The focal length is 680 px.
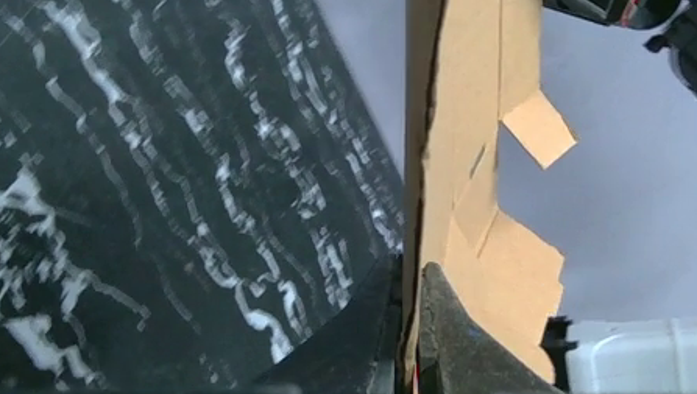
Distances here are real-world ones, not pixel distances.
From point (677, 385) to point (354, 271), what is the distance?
0.279m

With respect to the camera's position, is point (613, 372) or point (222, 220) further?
point (613, 372)

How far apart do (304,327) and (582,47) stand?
1.497ft

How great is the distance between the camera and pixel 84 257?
346 mm

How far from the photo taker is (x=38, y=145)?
0.347 metres

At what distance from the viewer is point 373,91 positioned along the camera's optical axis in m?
0.791

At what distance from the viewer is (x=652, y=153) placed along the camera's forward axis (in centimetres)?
74.5

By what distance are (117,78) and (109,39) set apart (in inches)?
1.06

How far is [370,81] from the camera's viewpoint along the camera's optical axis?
0.789 metres

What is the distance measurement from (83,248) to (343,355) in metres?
0.289

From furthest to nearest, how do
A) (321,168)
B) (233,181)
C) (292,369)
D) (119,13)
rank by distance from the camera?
(321,168) > (233,181) > (119,13) > (292,369)

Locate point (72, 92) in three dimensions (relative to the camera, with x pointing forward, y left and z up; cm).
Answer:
(38.0, 14.7, 5.7)

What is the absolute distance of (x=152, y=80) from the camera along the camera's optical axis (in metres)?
0.445

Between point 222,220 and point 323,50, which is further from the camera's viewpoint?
point 323,50

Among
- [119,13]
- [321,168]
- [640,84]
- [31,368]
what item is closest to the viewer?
[31,368]

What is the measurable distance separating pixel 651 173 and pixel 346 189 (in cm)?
36.8

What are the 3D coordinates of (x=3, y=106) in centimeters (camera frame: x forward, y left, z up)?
(33.7, 16.2, 4.3)

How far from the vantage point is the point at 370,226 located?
664mm

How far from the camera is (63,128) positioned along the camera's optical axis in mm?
365

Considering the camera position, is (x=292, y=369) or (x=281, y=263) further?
(x=281, y=263)

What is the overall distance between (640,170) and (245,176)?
0.486m

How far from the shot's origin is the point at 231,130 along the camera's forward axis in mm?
506

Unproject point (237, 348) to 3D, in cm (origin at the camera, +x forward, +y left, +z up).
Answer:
(42.2, 6.6, -9.2)
